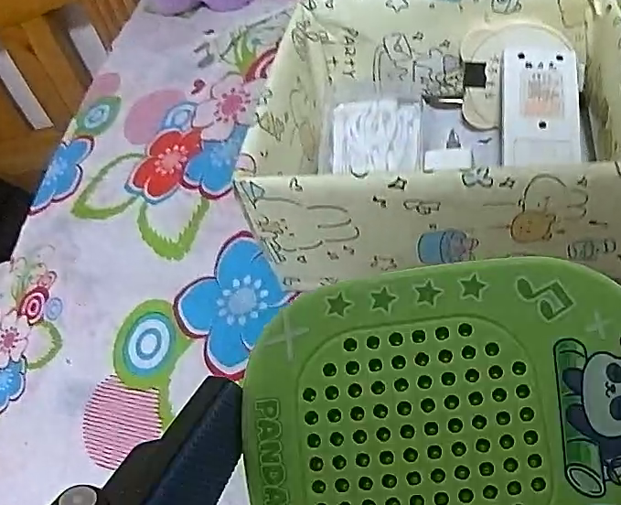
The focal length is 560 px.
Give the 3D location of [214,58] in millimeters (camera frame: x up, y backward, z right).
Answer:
(172, -485, -94)

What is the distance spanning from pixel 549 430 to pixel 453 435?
1.9 cm

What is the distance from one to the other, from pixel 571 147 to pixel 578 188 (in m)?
0.079

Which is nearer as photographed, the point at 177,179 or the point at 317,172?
the point at 317,172

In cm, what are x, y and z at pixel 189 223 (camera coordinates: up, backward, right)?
(1.9, -37.8, -8.3)

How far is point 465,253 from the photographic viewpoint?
0.261 m

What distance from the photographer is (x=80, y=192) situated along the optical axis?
0.431m

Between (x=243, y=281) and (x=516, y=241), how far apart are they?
167 millimetres

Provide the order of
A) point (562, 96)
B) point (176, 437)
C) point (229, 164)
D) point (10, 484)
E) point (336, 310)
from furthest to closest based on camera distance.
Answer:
point (229, 164)
point (10, 484)
point (562, 96)
point (336, 310)
point (176, 437)

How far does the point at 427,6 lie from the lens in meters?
0.309

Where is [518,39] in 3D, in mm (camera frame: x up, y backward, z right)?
(128, -301, 119)

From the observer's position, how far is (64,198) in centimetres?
43.2

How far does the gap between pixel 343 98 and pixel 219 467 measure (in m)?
0.306

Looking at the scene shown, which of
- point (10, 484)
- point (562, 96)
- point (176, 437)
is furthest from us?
point (10, 484)

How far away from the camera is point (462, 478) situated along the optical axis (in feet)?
0.330

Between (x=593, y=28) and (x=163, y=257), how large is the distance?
1.020 feet

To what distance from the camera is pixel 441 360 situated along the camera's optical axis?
4.32 inches

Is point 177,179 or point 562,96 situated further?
point 177,179

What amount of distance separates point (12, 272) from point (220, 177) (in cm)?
18.9

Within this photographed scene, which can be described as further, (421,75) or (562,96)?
(421,75)

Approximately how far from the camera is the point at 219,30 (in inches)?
20.23

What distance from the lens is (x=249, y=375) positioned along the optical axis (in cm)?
11.8

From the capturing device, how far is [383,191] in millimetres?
232
